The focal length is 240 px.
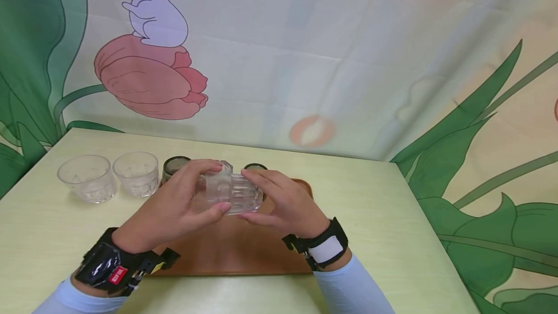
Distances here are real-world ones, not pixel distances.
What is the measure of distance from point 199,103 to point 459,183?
2.249 feet

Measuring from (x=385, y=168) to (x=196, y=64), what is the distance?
682 mm

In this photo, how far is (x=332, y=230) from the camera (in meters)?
0.37

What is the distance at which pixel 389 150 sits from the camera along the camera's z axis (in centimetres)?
80.5

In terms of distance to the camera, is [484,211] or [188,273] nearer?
[188,273]

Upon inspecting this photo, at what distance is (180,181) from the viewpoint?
313mm

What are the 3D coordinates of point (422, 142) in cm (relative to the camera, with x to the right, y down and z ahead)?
(43.5, -4.8, 71.1)

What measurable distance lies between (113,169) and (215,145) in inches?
11.12

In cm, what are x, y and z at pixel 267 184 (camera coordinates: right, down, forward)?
(-1.6, 4.5, 35.3)

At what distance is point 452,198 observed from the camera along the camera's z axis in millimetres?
596

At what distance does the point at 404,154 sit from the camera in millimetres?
784

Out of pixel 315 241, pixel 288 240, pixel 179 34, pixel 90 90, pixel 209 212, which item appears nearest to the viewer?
pixel 209 212

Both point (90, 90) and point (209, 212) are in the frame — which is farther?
point (90, 90)

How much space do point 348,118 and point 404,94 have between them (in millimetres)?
163

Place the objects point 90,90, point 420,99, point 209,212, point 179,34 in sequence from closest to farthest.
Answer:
1. point 209,212
2. point 179,34
3. point 90,90
4. point 420,99

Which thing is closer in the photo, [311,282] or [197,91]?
[311,282]

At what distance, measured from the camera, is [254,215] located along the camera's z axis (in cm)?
36.7

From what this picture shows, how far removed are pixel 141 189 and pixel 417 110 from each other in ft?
2.48

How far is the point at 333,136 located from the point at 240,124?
29.3 cm

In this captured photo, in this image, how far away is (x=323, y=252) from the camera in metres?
0.36

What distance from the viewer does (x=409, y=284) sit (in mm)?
530

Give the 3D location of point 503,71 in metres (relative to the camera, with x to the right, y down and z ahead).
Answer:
(0.477, -0.204, 0.493)

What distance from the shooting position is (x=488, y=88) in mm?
524
